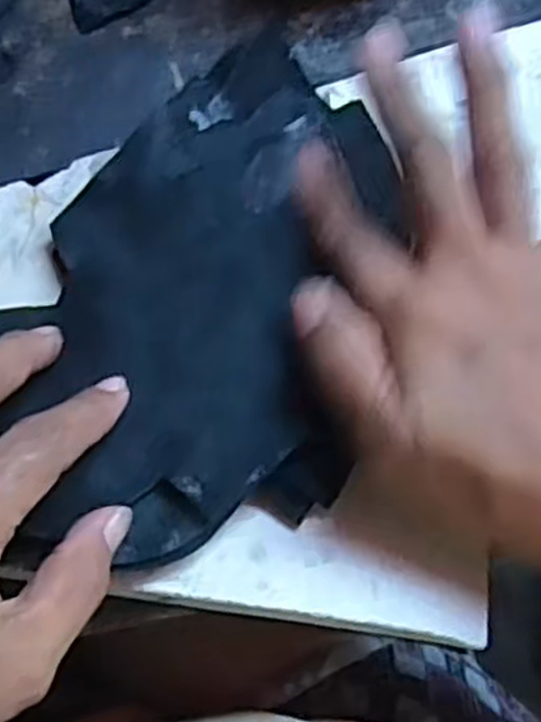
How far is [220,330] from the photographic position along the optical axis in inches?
11.39

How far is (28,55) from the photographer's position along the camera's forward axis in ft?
1.222

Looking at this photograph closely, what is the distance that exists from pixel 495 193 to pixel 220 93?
0.108m

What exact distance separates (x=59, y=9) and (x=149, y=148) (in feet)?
0.376

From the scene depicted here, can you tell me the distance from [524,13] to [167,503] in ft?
0.913

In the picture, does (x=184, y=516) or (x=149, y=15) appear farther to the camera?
(x=149, y=15)

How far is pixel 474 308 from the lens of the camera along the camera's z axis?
0.272 meters

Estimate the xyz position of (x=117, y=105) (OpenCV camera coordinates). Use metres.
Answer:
(-0.065, -0.106, 0.373)

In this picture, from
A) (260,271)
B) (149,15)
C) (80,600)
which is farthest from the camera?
(149,15)

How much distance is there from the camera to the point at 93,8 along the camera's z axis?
0.386 m

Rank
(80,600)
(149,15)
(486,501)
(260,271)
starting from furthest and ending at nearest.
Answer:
(149,15), (260,271), (486,501), (80,600)

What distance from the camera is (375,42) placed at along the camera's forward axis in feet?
1.013

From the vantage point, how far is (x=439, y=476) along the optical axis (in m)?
0.263

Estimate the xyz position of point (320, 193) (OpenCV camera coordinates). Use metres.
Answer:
(0.015, -0.056, 0.314)

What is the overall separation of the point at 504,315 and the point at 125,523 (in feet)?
0.419

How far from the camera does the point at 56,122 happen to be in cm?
36.5

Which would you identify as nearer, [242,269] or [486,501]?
[486,501]

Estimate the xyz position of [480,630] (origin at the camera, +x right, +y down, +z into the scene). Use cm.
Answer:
(6.8, 8.9, 29.3)

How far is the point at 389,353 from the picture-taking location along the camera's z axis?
0.892ft

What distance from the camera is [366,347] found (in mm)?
272

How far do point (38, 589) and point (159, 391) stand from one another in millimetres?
77

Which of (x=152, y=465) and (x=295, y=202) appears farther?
(x=295, y=202)
